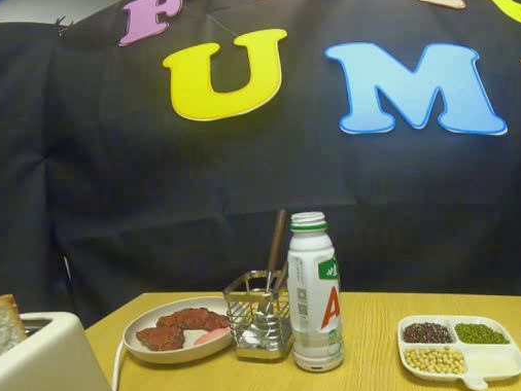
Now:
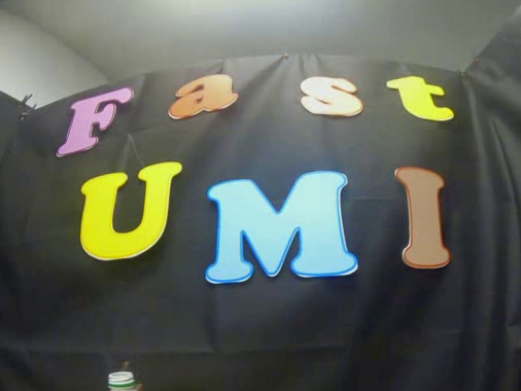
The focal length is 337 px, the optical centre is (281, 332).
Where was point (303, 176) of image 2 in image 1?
[431, 45]
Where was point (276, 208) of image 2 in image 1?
[409, 68]
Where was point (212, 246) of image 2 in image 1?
[343, 99]
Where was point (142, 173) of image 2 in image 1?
[238, 40]
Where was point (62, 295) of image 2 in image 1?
[158, 167]
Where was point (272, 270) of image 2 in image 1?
[417, 122]
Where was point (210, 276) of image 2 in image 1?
[346, 126]
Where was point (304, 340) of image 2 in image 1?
[457, 199]
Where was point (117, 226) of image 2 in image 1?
[219, 88]
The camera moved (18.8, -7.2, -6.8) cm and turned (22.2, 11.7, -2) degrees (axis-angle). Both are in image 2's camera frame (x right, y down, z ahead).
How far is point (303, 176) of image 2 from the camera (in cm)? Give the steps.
Match in image 1: (431, 45)
Lens distortion: too large to triangulate
Depth ≈ 78.2 cm
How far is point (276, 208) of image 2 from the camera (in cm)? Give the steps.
Match in image 1: (409, 68)
Lens distortion: too large to triangulate
Depth ≈ 79.0 cm
